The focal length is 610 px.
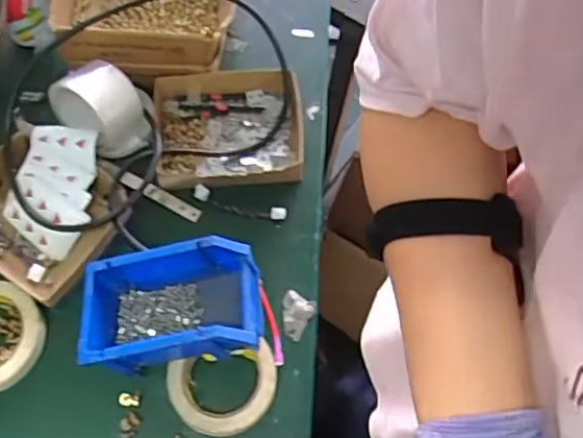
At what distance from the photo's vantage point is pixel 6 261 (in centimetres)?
66.6

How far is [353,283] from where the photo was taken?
1272 millimetres

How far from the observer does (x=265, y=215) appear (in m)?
0.706

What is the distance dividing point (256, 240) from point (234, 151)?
4.46 inches

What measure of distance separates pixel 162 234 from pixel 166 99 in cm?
18.1

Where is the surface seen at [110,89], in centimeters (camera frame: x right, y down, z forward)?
(-20.7, -15.0, 67.4)

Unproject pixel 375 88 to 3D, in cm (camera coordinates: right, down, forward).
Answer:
(5.0, -8.1, 36.5)

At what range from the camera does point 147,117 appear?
71.7 cm

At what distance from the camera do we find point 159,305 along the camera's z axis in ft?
2.107

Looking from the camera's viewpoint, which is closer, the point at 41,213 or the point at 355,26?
the point at 41,213

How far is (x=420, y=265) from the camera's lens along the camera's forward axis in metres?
0.344

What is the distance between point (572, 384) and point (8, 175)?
2.052 feet

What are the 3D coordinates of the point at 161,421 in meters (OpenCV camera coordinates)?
(-0.129, 0.196, 0.618)

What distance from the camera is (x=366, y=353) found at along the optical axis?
0.553 m

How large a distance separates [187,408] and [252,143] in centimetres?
31.5

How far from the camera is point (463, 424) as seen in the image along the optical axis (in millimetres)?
317

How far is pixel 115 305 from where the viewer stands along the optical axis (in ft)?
2.076

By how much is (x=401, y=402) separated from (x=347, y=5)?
63.7 cm

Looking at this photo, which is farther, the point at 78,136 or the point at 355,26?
the point at 355,26

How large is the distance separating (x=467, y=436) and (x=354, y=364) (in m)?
0.912
